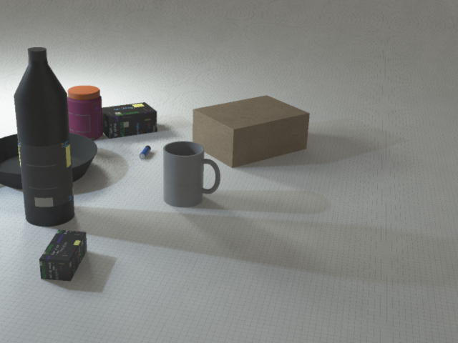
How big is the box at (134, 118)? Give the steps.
Actual size ≈ 13.0 cm
Endpoints: (103, 123), (157, 116)
Apparent size = sqrt((157 - 103)^2 + (123 - 116)^2) = 54 px
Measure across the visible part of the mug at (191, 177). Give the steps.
Actual size ≈ 12.7 cm
Endpoints: (191, 141), (191, 206)
Apparent size = 206 - 141 = 65 px
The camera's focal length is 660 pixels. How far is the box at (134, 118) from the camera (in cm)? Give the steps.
Distance from the camera = focal length * actual size / apparent size = 660 * 13.0 / 54 = 158.9 cm
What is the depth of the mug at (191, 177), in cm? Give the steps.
Distance from the camera = focal length * actual size / apparent size = 660 * 12.7 / 65 = 129.0 cm
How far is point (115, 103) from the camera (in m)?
1.81
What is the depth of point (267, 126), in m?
1.46
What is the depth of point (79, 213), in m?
1.22
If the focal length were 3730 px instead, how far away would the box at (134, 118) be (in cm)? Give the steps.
Distance from the camera = focal length * actual size / apparent size = 3730 * 13.0 / 54 = 898.0 cm
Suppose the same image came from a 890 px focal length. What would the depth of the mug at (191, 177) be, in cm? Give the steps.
Distance from the camera = focal length * actual size / apparent size = 890 * 12.7 / 65 = 173.9 cm
